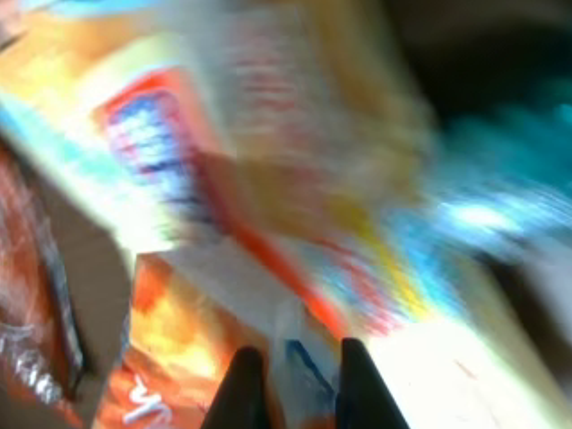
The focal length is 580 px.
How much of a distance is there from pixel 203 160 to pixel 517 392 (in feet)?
0.305

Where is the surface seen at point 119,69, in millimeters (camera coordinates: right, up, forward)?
(-37, 33, 129)

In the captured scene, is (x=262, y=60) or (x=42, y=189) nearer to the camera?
(x=262, y=60)

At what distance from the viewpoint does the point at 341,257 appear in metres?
0.134

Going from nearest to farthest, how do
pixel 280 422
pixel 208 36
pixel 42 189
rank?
pixel 280 422
pixel 208 36
pixel 42 189

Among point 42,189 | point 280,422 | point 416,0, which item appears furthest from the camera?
point 42,189

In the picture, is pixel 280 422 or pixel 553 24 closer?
pixel 280 422

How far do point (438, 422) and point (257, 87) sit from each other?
9.3cm

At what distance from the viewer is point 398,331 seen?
0.139m

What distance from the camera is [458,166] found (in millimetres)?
129

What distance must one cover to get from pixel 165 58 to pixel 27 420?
214 millimetres

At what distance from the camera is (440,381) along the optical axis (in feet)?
0.469

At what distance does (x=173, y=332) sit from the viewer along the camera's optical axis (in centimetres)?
10.5

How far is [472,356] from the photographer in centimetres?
14.0

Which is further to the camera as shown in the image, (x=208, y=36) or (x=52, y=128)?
(x=52, y=128)

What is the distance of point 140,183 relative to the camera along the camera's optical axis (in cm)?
14.0

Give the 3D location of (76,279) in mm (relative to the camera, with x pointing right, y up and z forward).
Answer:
(-79, -24, 221)

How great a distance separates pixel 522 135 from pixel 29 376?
18.9 cm

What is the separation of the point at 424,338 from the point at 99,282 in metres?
0.129

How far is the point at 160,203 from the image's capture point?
139 millimetres

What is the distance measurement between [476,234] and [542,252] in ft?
0.119

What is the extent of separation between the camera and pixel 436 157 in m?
0.131

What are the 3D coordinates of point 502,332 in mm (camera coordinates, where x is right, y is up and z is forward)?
(52, -28, 141)
